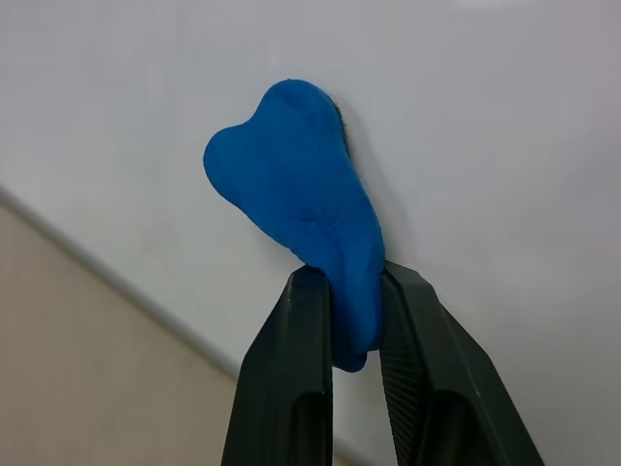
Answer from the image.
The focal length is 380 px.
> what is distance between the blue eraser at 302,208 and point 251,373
0.045 metres
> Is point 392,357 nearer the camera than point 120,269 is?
Yes
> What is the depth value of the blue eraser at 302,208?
0.098 metres
